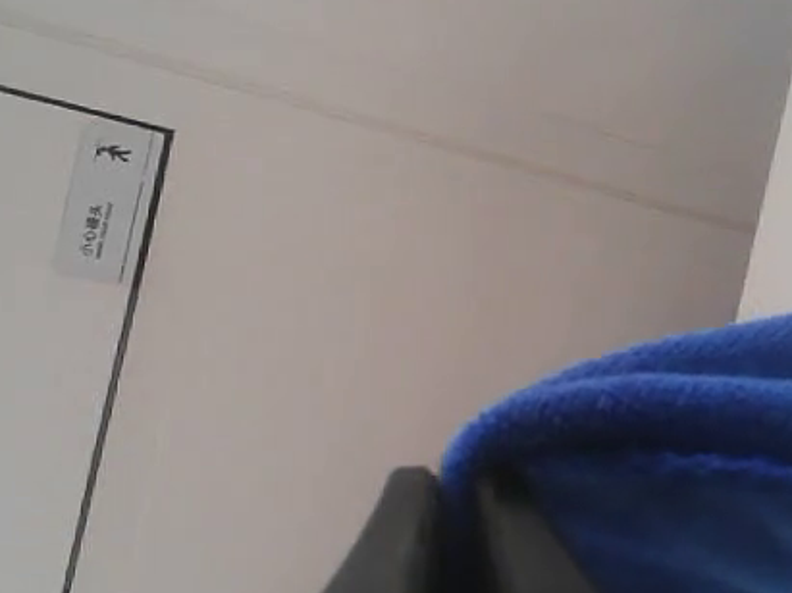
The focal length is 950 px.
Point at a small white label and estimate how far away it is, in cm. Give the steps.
Pixel: (110, 181)
Opposite edges: (89, 278), (124, 126)
Size in pixels = √((124 − 89)² + (278 − 126)²) = 156 px
Real size ≈ 12.2 cm
Depth = focal length × real size ÷ size in pixels = 950 × 12.2 ÷ 156 = 74.3 cm
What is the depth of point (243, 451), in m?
0.809
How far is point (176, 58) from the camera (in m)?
0.758
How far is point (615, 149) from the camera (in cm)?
88.0
